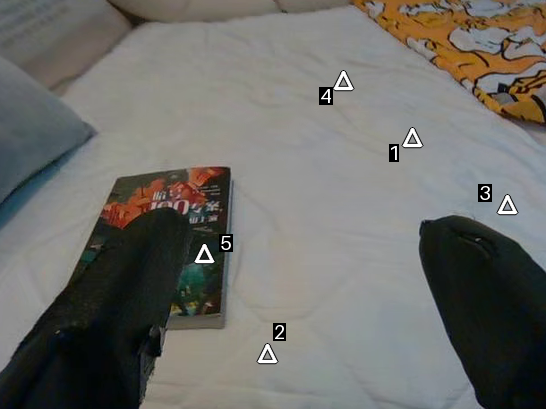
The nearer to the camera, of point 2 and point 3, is point 2.
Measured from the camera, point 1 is 20.2 inches away.
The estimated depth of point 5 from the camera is 13.9 inches.
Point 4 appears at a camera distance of 27.1 inches.
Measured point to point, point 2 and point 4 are 21.6 inches apart.
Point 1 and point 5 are 13.4 inches apart.
